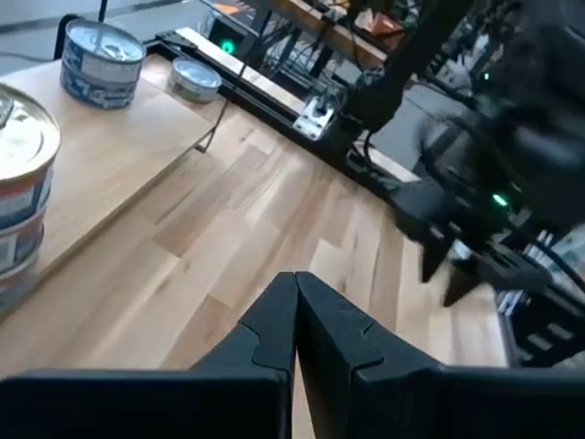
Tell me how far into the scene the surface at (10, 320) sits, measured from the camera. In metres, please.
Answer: Depth: 0.287 metres.
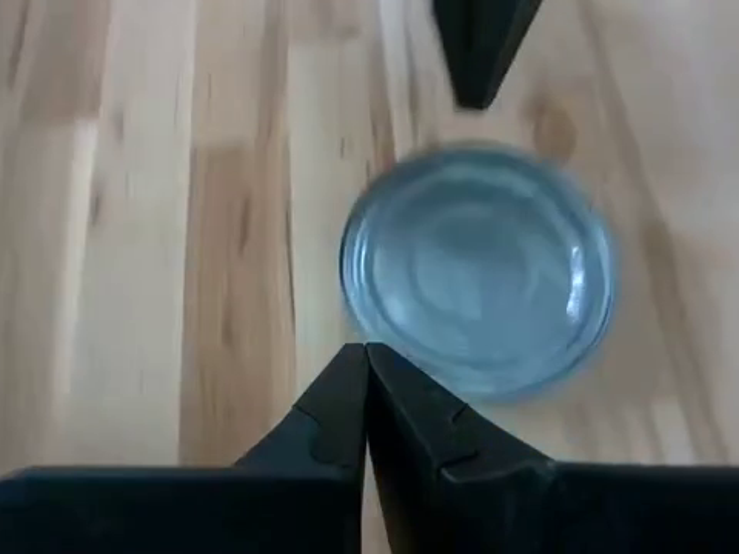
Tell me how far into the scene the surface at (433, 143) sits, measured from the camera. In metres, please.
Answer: Depth: 0.211 metres.
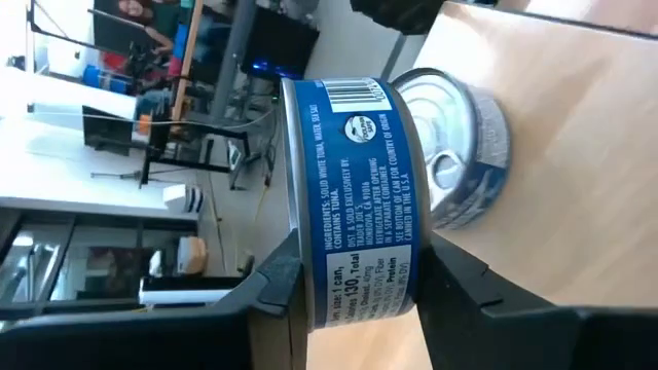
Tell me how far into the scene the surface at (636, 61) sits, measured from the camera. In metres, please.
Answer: Depth: 0.125 metres.
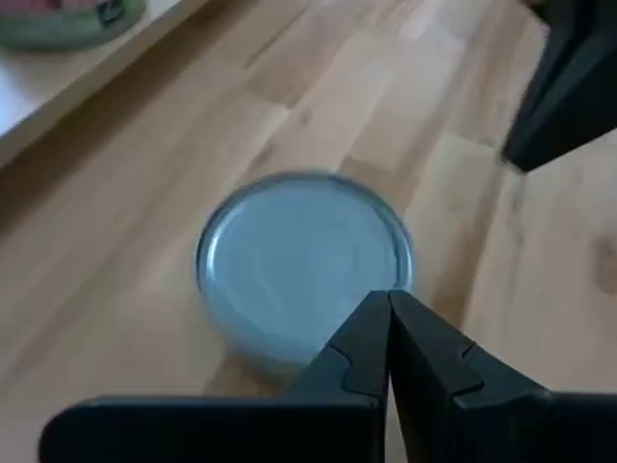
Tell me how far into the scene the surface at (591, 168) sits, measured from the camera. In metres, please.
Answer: Depth: 0.245 metres.
